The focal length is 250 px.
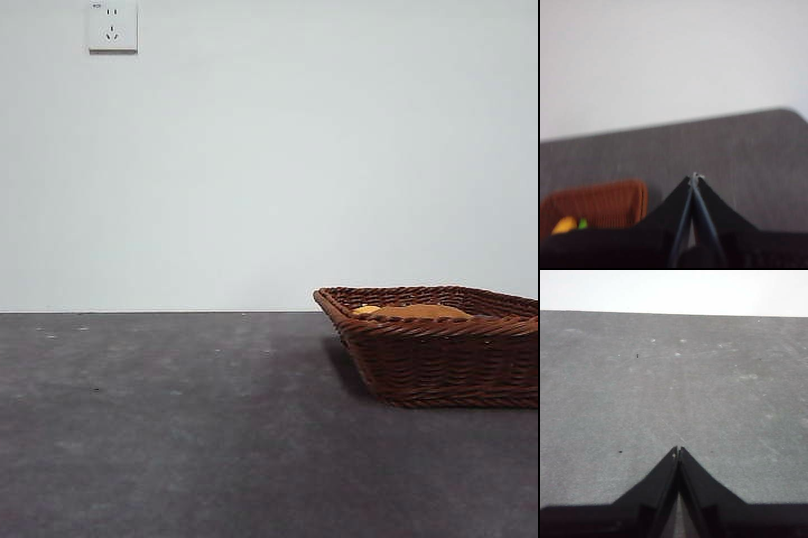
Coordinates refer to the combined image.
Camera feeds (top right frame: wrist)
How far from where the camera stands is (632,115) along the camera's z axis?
31.01 inches

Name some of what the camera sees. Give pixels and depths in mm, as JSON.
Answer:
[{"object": "basket", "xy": [596, 203], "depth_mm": 504}]

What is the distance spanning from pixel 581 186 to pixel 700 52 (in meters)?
0.466

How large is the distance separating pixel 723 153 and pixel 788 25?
0.402m

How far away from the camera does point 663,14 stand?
2.113 ft

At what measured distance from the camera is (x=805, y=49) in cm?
71.8

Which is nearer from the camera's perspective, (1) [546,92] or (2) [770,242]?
(2) [770,242]

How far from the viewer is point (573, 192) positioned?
49.7 cm

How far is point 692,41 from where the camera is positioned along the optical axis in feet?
2.251

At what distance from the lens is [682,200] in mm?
100

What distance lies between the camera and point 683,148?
27.08 inches

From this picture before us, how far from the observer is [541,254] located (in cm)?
5.6

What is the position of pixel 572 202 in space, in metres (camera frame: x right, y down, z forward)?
(-0.192, 0.131, 0.498)

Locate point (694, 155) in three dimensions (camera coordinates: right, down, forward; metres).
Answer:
(0.053, 0.057, 0.657)

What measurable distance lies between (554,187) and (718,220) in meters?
0.622

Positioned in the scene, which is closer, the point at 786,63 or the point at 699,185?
the point at 699,185

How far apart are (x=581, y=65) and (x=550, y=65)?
76mm

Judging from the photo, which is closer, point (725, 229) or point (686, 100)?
point (725, 229)
